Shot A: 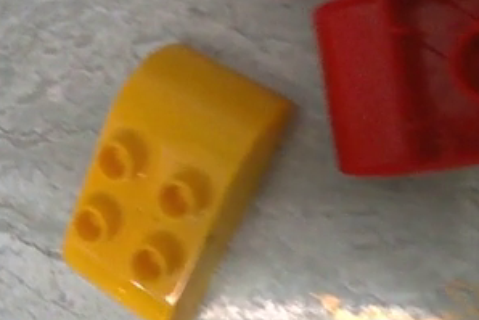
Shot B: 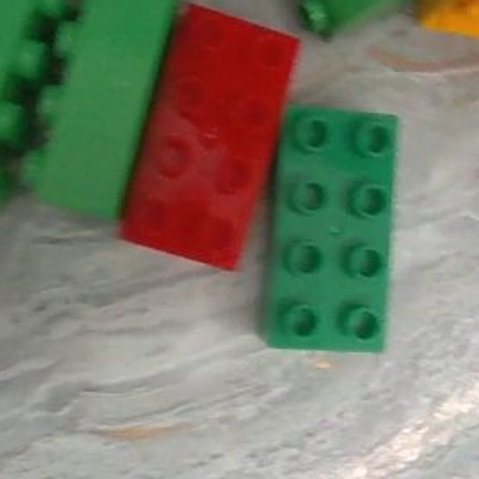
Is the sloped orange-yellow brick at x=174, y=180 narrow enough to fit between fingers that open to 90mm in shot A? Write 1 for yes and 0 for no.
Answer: 1
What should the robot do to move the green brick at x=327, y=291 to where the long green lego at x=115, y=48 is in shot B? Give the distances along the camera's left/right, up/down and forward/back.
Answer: left: 52mm, then up: 58mm, then back: 18mm
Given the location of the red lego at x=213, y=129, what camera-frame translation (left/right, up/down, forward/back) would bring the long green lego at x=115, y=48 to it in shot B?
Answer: right: 22mm, then down: 16mm, then forward: 15mm
